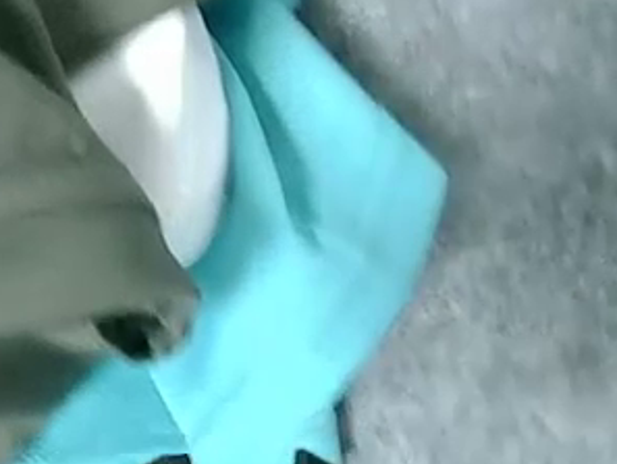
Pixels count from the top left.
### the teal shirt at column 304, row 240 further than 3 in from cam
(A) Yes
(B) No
A

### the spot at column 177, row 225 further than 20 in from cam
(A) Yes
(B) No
B

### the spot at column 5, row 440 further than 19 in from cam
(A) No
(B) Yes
A

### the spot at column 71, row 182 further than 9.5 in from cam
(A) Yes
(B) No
B

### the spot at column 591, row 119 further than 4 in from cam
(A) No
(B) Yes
B

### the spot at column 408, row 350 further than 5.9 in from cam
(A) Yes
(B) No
A

